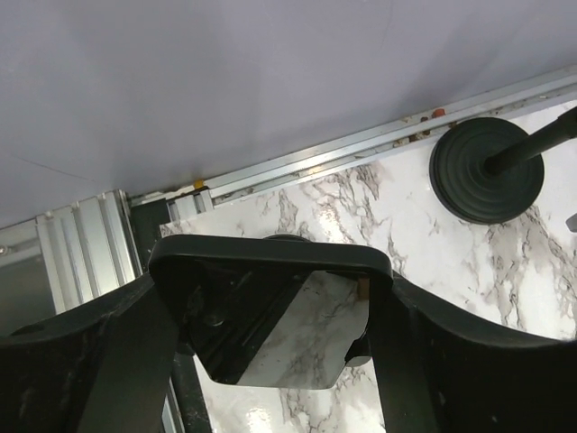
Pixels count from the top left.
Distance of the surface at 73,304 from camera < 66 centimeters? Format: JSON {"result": true}
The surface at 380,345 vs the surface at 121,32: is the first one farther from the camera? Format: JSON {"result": false}
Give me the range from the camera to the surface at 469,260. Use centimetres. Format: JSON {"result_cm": 35.9}
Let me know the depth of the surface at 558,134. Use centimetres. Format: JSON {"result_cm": 25.3}
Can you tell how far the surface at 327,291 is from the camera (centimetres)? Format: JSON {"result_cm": 11.2}
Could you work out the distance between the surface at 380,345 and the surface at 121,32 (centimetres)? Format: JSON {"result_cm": 18.3}
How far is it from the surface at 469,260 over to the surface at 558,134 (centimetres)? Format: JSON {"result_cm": 14.8}
